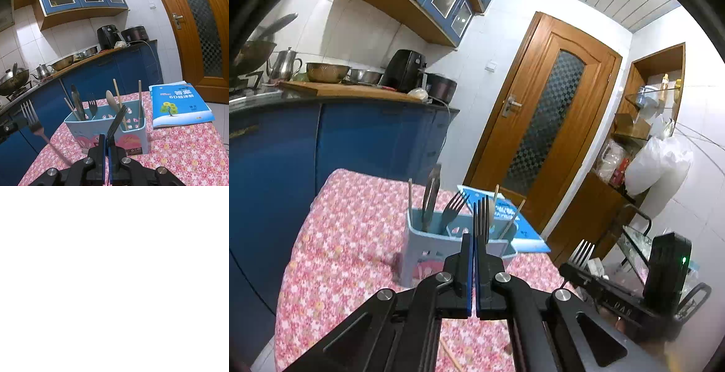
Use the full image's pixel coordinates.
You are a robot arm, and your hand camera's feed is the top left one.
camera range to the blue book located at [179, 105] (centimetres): 35
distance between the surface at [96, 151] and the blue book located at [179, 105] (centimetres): 35
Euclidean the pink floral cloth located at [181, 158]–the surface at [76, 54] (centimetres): 124
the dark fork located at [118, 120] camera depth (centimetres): 11
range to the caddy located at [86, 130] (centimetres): 25
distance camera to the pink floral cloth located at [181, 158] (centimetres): 19
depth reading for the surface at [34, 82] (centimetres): 94
